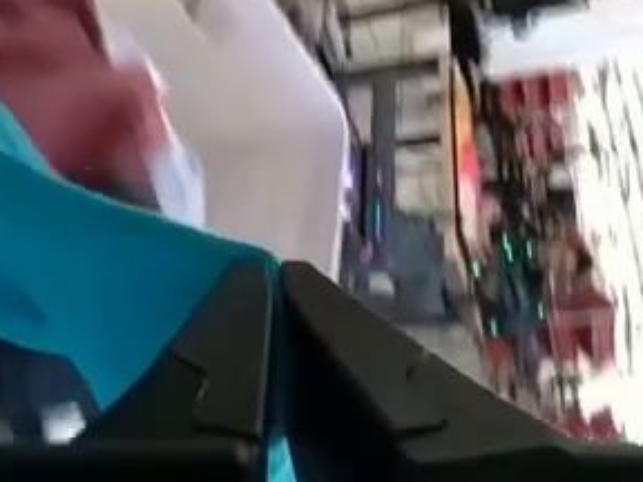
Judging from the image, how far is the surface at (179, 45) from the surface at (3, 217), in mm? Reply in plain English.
349 millimetres or so.

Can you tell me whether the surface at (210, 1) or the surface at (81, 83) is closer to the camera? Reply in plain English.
The surface at (81, 83) is closest.

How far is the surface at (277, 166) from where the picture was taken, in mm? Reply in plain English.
Maybe 491 millimetres.

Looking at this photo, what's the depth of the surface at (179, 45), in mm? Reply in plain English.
445 millimetres, roughly.

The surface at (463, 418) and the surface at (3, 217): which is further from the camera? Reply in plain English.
The surface at (3, 217) is further.

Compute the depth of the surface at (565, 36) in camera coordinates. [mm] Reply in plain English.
Roughly 3334 millimetres.

